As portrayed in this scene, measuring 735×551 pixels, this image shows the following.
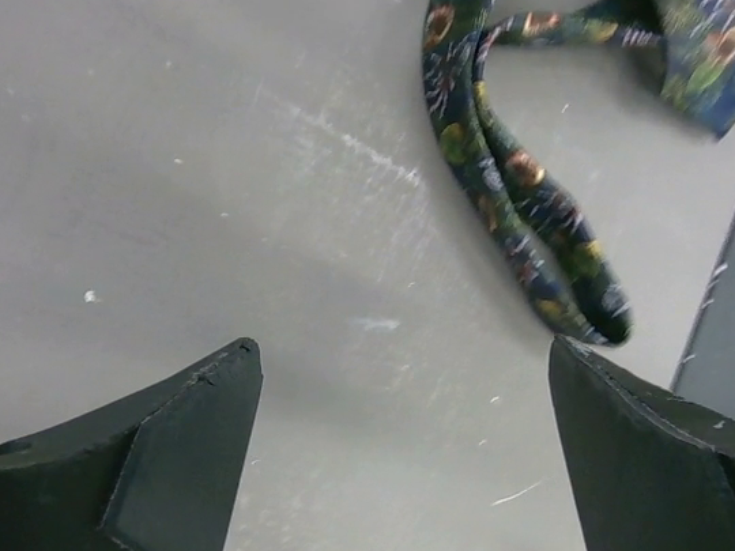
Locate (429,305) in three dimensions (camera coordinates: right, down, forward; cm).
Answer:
(2.9, 1.4, 24.9)

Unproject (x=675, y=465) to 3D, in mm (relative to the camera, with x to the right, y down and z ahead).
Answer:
(46, 28, 75)

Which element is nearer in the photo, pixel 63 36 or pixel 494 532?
pixel 63 36

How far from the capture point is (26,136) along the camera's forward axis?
8.14 inches

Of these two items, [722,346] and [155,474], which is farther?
[722,346]

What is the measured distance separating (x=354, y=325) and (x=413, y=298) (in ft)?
0.100

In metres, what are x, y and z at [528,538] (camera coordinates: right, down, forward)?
(0.082, 0.134, 0.263)

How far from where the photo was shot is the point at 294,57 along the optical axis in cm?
23.4

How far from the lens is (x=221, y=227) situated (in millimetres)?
225

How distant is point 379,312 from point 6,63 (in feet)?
0.569

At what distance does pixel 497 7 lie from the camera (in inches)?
10.25

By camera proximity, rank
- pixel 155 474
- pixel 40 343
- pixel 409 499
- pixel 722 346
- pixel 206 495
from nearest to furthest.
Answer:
pixel 155 474, pixel 206 495, pixel 40 343, pixel 409 499, pixel 722 346

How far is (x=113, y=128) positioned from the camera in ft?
0.704

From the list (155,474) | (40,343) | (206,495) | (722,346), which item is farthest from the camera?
(722,346)

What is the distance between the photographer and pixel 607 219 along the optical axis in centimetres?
27.8

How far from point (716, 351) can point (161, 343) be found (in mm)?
297

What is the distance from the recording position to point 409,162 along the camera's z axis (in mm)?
247

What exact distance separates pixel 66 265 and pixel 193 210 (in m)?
0.052

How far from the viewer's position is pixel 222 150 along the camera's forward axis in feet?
0.739

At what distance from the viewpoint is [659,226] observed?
0.942 ft

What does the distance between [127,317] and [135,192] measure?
5.0 centimetres

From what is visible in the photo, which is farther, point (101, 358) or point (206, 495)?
point (101, 358)

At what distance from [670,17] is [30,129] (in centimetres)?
28.8
